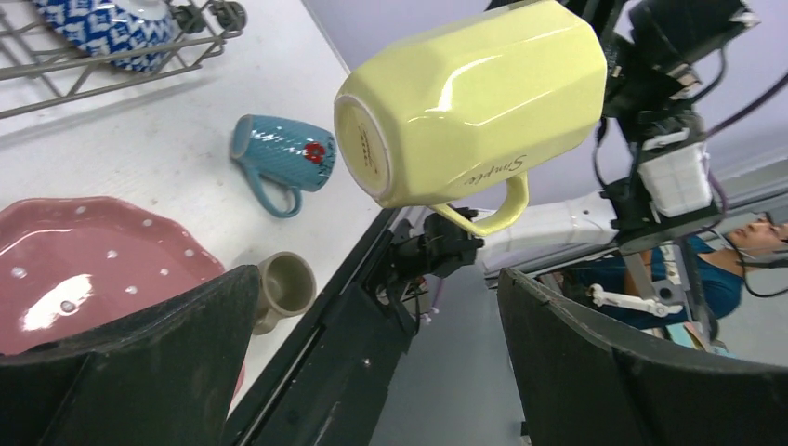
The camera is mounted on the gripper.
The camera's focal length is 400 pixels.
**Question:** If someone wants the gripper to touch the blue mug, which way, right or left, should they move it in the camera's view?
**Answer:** left

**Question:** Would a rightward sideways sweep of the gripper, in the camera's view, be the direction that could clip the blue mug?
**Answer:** no

